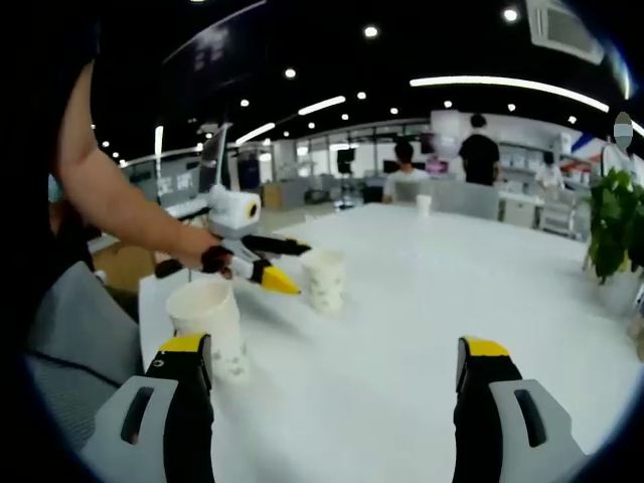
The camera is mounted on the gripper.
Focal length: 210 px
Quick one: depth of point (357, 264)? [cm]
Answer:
48.1
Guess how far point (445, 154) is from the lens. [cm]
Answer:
253.7
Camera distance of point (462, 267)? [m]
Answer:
0.423
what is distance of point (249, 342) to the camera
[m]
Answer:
0.258
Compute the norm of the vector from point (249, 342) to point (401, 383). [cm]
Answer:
20.4
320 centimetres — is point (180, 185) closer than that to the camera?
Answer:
No
